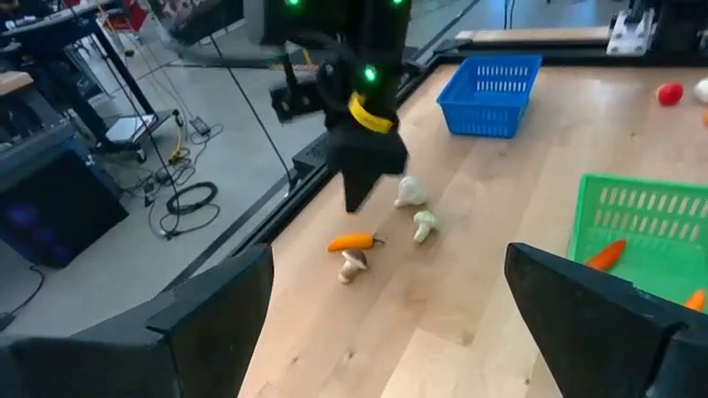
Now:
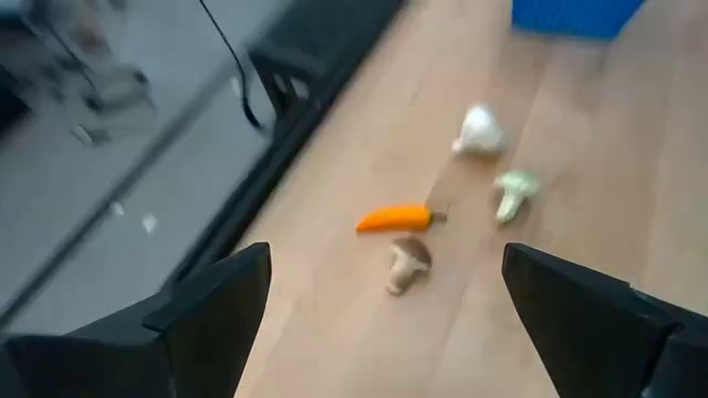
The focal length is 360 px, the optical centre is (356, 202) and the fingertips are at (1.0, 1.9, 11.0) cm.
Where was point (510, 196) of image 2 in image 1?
[420, 225]
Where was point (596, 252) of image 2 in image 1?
[475, 260]
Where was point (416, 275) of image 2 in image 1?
[359, 272]
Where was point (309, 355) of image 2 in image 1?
[285, 317]
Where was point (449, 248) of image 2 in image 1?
[383, 258]
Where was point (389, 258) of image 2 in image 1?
[343, 262]
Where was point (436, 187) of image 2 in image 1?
[382, 226]
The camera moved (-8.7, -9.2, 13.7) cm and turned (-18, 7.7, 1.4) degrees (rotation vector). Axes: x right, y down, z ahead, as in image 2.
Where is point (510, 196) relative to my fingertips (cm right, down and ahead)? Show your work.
In image 1: (420, 225)
Lens distortion: small
Without the rotation = (420, 225) rotated by (18, -7.7, -1.4) degrees = (371, 109)
Parallax in x = 371 - 510 = -139 px
Pixels from centre = 371 - 356 = 15 px
Depth = (focal length · move right - pixels from centre · move ahead) / parallax = (360 · (-8.7) - 15 · 13.7) / (-139) = (-3132 - 205.5) / (-139) = -3337.5 / (-139) = 24.0 cm
Right of the camera = (x - centre x) · depth / focal length = (510 - 356) · 24.0 / 360 = 10.3 cm
Down from the camera = (y - centre y) · depth / focal length = (196 - 202) · 24.0 / 360 = -0.4 cm
From the fingertips = (right, down, depth) - fingertips = (10.3, -0.4, 24.0) - (1.0, 1.9, 11.0) = (9.3, -2.3, 13.0) cm
Is that point where the fingertips would close? no
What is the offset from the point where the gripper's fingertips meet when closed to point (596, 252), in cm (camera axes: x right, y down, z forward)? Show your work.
In image 1: (475, 260)
Lens distortion: small
Without the rotation = (475, 260) rotated by (18, -7.7, -1.4) degrees = (423, 144)
Parallax in x = 423 - 596 = -173 px
Pixels from centre = 423 - 356 = 67 px
Depth = (focal length · move right - pixels from centre · move ahead) / parallax = (360 · (-8.7) - 67 · 13.7) / (-173) = (-3132 - 917.9) / (-173) = -4049.9 / (-173) = 23.4 cm
Right of the camera ≈ 15.8 cm
Down from the camera ≈ 3.3 cm
From the fingertips = (right, down, depth) - fingertips = (15.8, 3.3, 23.4) - (1.0, 1.9, 11.0) = (14.8, 1.4, 12.4) cm
Is that point where the fingertips would close? no
